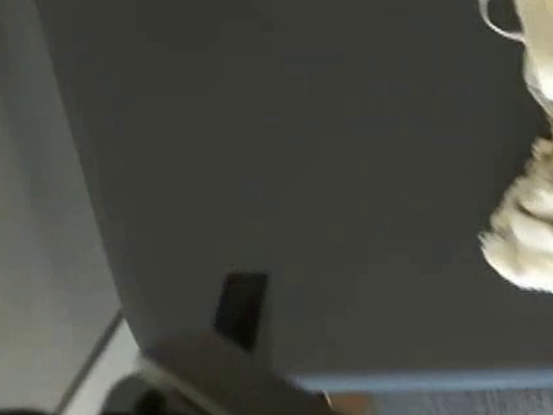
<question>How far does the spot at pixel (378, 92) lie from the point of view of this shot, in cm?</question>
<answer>Roughly 49.1cm.</answer>
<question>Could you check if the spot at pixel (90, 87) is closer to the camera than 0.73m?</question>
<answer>yes</answer>
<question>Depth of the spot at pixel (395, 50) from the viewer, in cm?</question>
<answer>Roughly 47.8cm.</answer>
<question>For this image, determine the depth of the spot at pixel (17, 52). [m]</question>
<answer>The camera is 0.688m from the spot at pixel (17, 52).</answer>
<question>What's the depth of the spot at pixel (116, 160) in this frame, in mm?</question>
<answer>Close to 558mm.</answer>
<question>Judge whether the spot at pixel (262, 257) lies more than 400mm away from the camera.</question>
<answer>yes</answer>
